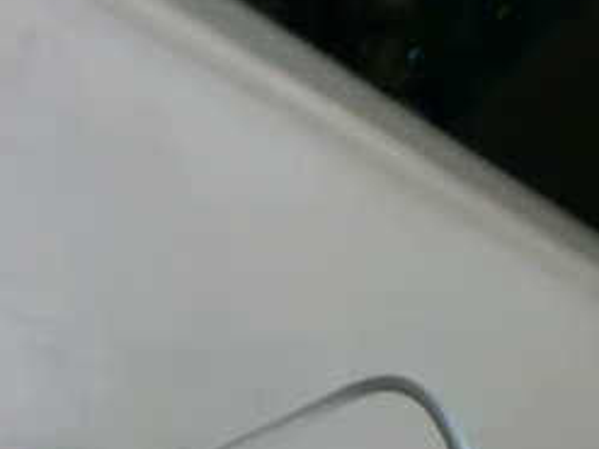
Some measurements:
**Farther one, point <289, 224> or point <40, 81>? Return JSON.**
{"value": "point <289, 224>"}

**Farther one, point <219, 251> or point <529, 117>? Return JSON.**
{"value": "point <529, 117>"}

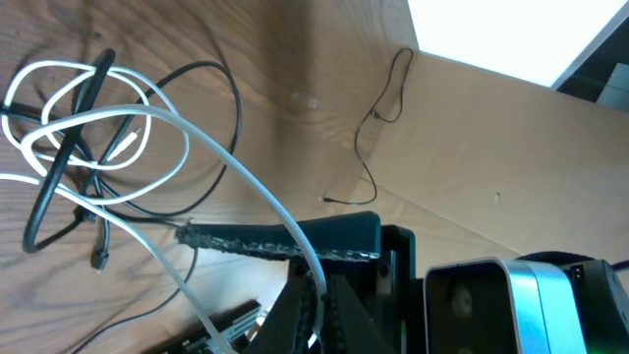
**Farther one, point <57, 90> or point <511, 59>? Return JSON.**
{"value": "point <511, 59>"}

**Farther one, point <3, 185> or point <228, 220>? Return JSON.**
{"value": "point <228, 220>"}

